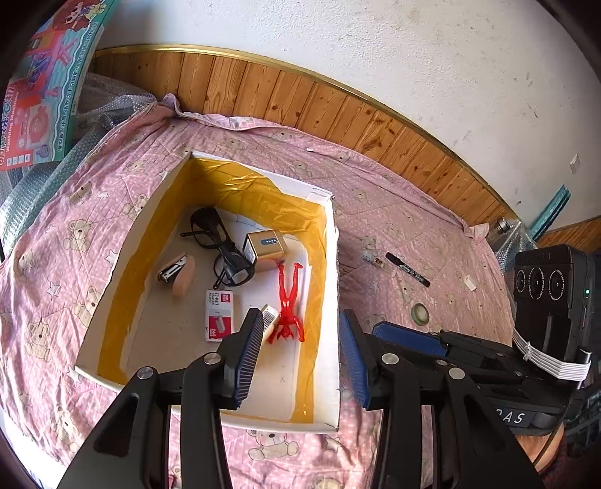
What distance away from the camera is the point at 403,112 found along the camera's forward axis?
50.2 centimetres

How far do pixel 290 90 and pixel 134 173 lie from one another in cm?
41.9

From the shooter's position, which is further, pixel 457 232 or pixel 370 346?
pixel 457 232

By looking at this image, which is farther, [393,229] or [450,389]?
[393,229]

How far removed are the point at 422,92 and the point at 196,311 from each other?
0.711 meters

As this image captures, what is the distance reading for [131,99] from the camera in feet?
1.077

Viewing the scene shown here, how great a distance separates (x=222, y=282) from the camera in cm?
30.7

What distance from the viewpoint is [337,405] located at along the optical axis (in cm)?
15.8

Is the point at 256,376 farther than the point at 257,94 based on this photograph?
No

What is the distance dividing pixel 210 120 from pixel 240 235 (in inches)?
15.03

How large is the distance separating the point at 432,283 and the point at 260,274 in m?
0.414

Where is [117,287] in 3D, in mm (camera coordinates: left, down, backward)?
(179, 32, -172)

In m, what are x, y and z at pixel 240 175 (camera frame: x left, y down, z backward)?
(0.084, -0.113, -0.307)

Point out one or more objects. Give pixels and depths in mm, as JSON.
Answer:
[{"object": "tape roll", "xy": [419, 313], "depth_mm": 415}, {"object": "white cardboard box", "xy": [331, 263], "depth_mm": 260}, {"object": "gold box", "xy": [265, 248], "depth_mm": 318}, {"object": "stapler", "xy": [178, 271], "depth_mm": 276}, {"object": "black marker", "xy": [407, 269], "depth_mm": 473}]

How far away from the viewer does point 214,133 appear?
19.80 inches

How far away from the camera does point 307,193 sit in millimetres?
330

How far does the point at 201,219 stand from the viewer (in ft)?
1.091

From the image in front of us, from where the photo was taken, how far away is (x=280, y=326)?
301 mm
